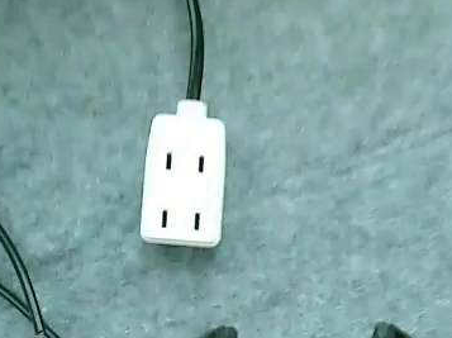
1. How long is the plug located at (184, 171) please? Measure in centimeters. Round it. Don't use digits.
six centimetres
2. I want to know how far the plug located at (184, 171) is from the camera. Measure in centimeters. Round it. Don't use digits.
twenty-two centimetres
3. open gripper how much for the plug located at (184, 171)? Measure in centimeters. Round it. Don't use digits.
three centimetres
